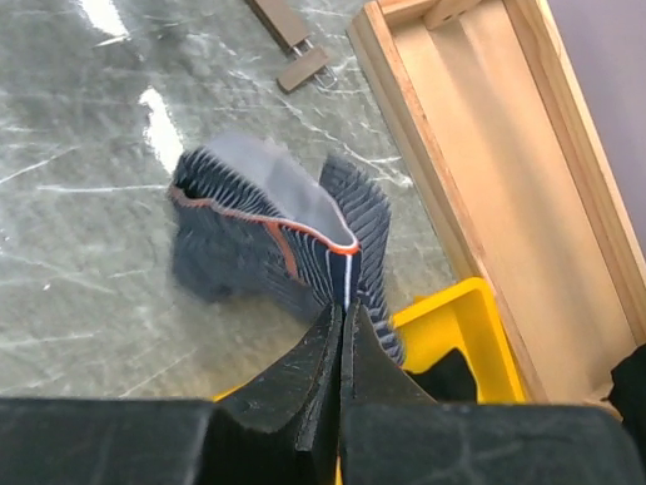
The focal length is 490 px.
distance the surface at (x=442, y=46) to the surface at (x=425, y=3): 6.9 centimeters
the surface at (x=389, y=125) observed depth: 54.2 centimeters
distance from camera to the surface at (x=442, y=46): 56.9 centimeters
